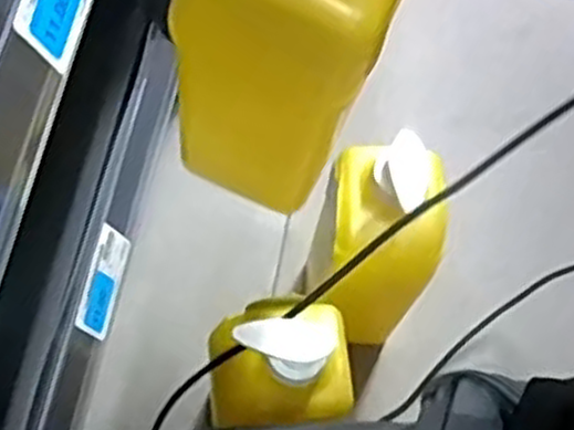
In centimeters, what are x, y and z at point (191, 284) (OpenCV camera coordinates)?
(-8.5, 6.2, 75.6)

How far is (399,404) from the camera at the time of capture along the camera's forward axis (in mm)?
737

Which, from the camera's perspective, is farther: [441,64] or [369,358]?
[441,64]

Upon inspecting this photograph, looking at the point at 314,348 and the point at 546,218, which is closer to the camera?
the point at 314,348

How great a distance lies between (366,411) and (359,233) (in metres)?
0.24

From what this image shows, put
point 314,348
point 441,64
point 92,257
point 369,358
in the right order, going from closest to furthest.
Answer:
point 314,348 < point 92,257 < point 369,358 < point 441,64

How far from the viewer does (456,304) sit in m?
0.76

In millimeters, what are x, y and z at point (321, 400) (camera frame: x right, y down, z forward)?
(20, 109, 504)

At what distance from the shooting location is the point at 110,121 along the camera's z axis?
0.63m

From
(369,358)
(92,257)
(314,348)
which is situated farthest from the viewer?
(369,358)

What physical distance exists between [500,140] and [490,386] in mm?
513

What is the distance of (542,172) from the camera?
31.54 inches

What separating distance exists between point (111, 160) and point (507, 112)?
0.41 m

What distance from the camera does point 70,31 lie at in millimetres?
388

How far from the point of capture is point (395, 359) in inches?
29.29

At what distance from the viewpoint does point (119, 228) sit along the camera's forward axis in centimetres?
63.8

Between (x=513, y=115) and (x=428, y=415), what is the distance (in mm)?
511

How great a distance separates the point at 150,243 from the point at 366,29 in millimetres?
512

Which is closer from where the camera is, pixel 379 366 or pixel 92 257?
pixel 92 257

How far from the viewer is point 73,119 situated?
612 millimetres

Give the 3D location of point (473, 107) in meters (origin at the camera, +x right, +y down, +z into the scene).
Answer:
(0.185, -0.107, 0.854)

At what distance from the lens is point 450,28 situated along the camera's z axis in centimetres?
81.3

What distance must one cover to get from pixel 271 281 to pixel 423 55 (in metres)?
0.27
